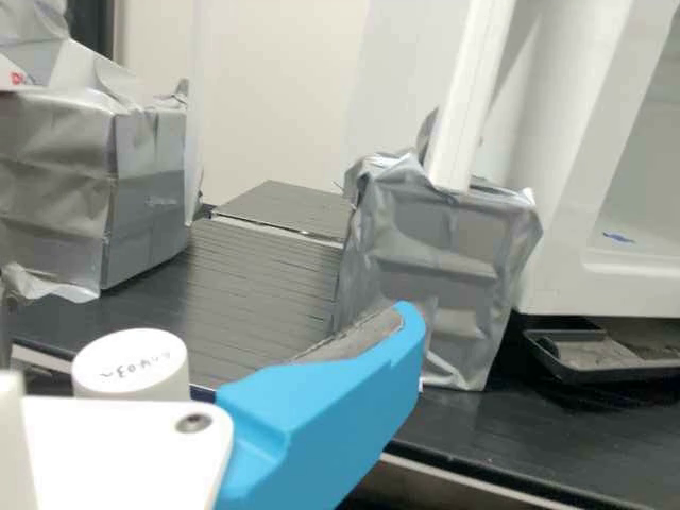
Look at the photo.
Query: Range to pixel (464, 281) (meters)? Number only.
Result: 0.247
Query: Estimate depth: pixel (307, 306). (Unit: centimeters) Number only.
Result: 33.6
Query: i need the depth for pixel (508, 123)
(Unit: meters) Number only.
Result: 0.300
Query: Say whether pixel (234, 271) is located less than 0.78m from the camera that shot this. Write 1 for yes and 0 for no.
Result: 1
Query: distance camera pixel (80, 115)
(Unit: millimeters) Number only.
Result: 264
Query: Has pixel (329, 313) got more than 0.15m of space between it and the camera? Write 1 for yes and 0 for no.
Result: 1
